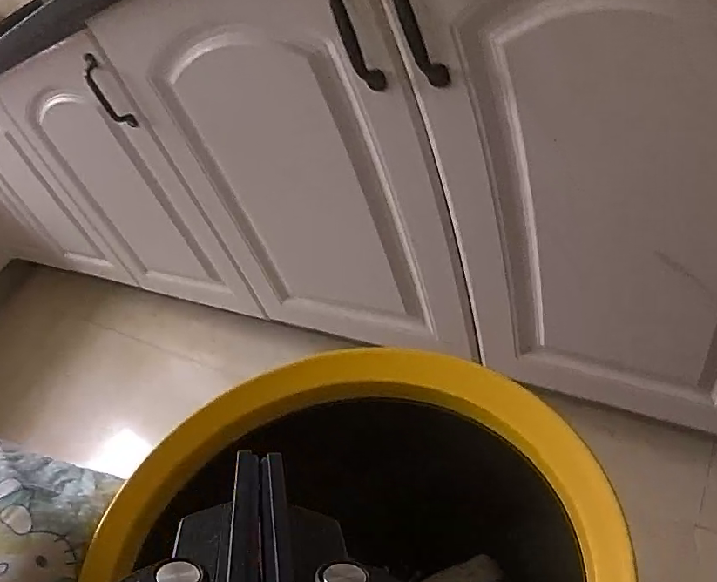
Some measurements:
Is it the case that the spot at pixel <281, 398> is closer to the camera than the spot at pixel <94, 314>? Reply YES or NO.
YES

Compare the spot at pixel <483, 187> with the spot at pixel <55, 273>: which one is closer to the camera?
The nearer one is the spot at pixel <483, 187>.

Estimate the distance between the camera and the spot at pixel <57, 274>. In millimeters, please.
Close to 1533 millimeters.

